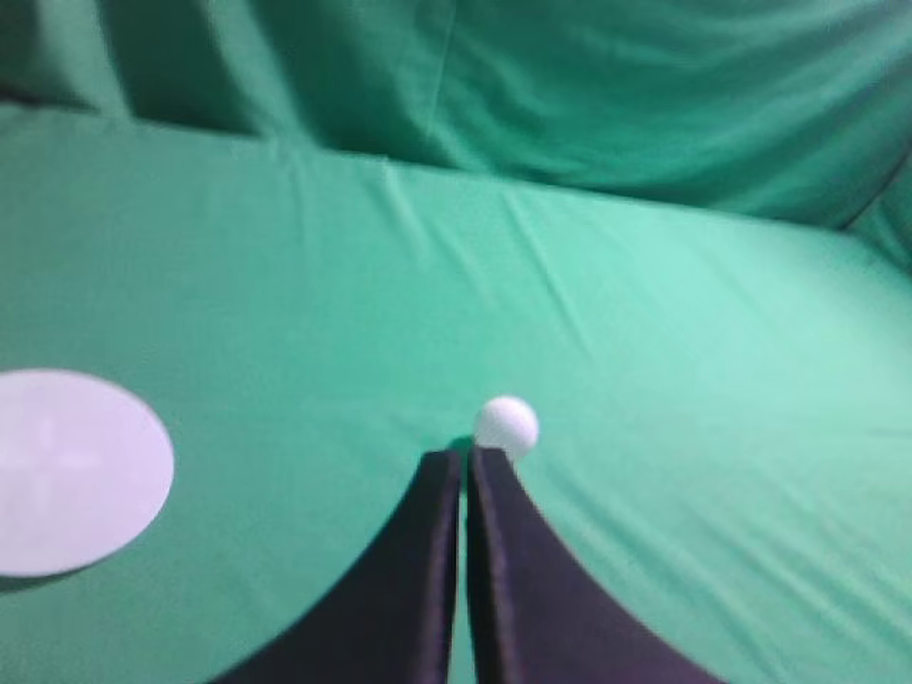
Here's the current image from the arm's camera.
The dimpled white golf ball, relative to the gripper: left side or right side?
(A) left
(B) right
(B)

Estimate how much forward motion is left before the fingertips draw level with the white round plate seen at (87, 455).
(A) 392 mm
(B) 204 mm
(B)

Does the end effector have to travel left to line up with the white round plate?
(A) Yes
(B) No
(A)

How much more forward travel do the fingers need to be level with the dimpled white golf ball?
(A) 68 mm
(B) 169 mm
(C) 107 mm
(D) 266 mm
(D)

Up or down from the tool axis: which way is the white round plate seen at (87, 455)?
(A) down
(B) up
(A)

